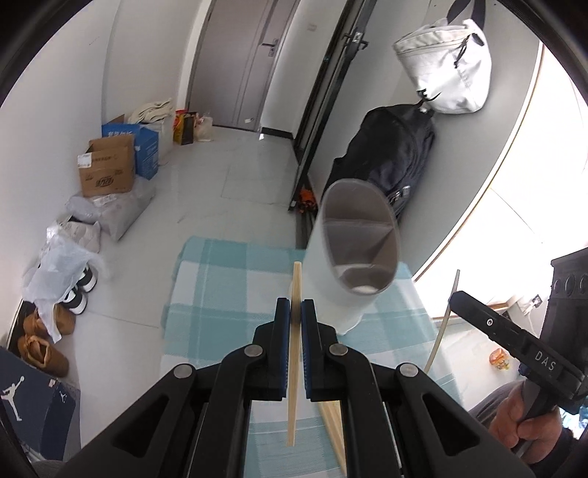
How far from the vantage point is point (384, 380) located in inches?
2.59

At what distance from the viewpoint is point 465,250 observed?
48.5 cm

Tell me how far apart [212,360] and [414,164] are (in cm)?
54.6

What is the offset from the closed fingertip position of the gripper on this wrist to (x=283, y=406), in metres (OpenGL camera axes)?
(-0.011, -0.140, -0.082)

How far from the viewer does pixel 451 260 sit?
50.6cm

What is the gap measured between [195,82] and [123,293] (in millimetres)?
2219

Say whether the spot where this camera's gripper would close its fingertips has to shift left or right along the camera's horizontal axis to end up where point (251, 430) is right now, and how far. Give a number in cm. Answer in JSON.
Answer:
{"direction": "left", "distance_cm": 4.4}

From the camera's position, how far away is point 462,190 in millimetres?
392

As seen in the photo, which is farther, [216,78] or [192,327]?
[216,78]

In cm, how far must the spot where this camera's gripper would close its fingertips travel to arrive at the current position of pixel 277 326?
3.6

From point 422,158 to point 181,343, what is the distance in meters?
0.60

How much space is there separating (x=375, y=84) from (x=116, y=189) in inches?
48.87

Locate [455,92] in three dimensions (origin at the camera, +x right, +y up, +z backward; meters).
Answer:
(0.351, 0.346, -0.302)

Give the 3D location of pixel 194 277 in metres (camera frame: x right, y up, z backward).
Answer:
(-0.141, -0.036, -0.301)

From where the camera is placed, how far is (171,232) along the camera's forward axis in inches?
35.27

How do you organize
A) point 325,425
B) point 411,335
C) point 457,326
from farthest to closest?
1. point 457,326
2. point 411,335
3. point 325,425

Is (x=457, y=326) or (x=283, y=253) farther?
(x=457, y=326)

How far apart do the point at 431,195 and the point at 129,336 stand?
95.9cm

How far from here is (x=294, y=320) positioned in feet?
0.40

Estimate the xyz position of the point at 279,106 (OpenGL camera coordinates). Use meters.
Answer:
(-0.143, 1.527, -2.044)

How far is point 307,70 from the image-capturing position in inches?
68.51

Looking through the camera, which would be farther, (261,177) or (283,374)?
(261,177)

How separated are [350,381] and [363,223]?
218 mm

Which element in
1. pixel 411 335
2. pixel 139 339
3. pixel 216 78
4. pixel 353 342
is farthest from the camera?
pixel 216 78

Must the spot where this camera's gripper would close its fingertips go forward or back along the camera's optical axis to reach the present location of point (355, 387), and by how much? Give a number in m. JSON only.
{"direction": "back", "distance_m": 0.072}

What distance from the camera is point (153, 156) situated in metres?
1.04

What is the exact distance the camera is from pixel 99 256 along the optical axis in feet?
1.86
